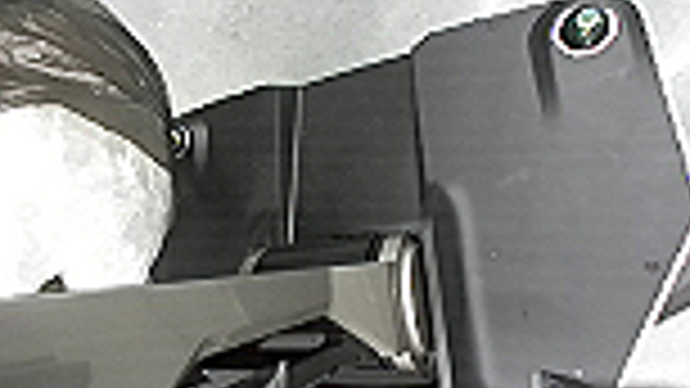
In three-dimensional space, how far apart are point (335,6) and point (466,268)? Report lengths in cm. 61.0 cm
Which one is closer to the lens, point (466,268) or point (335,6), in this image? Point (466,268)
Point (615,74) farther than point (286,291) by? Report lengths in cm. 14.1 cm
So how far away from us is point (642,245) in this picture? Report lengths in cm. 34.8 cm
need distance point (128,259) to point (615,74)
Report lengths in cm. 45.2 cm
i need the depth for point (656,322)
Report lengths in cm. 32.8 cm
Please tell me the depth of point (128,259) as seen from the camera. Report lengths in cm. 31.0 cm
